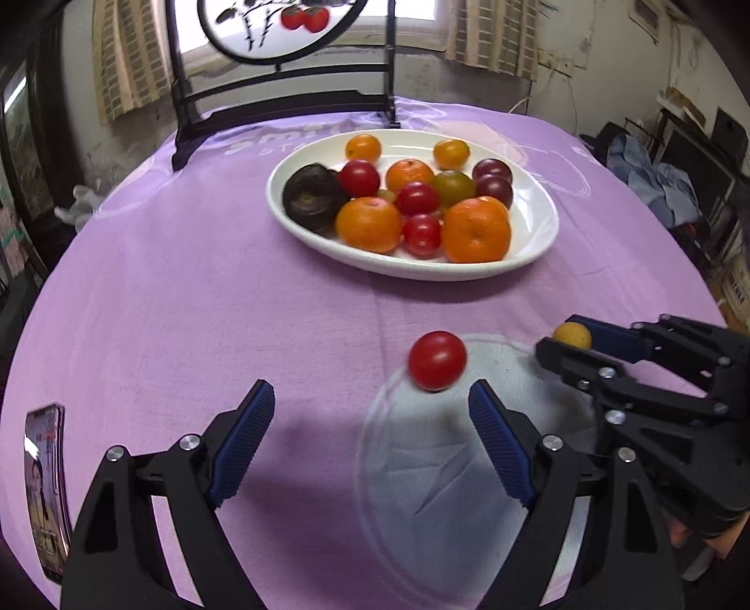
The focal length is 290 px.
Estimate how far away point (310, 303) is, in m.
0.18
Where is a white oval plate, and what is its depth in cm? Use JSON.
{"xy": [539, 244], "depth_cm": 17.8}
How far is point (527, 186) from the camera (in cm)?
24.3
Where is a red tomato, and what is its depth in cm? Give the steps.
Location: (437, 360)
Endpoints: (407, 361), (467, 361)
Size in pixels = 467 - 407 = 60 px
True size: about 3.1 cm
Depth = focal length * true size / size in pixels = 290 * 3.1 / 60 = 15.0 cm
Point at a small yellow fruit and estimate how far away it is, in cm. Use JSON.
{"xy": [572, 334], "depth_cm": 12.5}
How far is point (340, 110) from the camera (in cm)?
38.0
